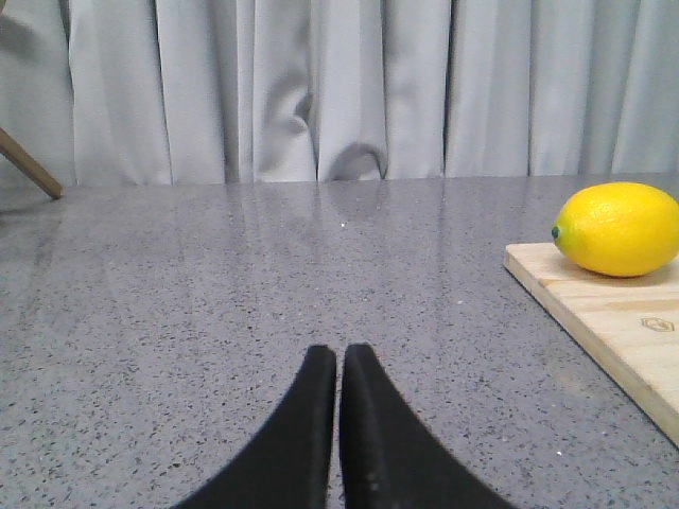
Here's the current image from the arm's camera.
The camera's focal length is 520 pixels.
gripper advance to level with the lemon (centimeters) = 21.2
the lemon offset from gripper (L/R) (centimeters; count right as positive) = 17.8
